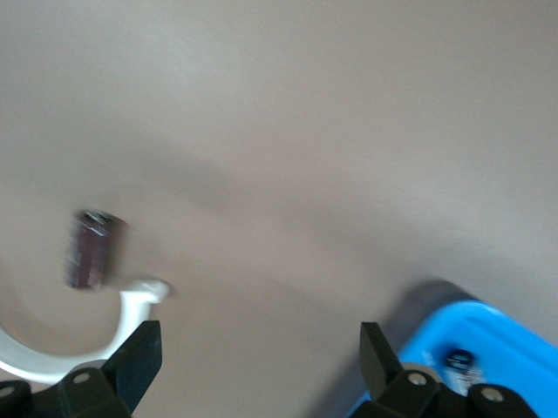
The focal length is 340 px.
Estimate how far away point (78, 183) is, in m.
0.29
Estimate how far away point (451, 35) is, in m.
0.26
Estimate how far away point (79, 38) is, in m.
0.26
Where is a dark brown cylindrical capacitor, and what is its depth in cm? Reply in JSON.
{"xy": [93, 226], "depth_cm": 27.4}
